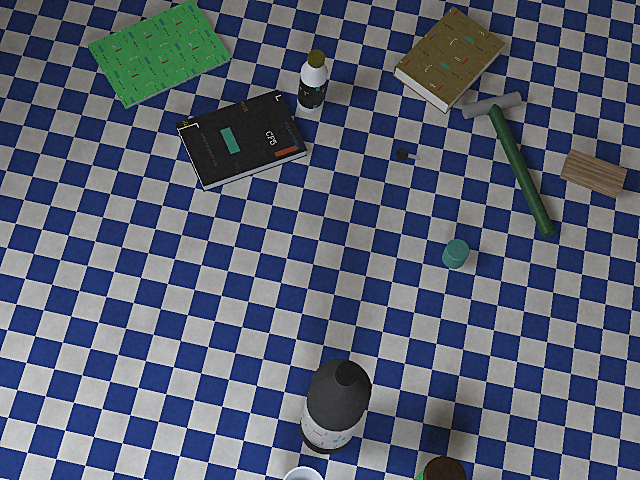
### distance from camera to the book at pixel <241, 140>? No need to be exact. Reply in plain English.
Around 194 centimetres.

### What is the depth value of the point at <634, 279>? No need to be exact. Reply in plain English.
Its depth is about 192 centimetres.

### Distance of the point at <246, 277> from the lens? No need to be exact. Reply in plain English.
The depth is 186 centimetres.

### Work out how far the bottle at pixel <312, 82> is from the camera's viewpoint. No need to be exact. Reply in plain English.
190 centimetres.

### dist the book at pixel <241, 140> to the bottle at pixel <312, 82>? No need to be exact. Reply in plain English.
The distance is about 16 centimetres.

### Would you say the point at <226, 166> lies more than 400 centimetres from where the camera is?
No.

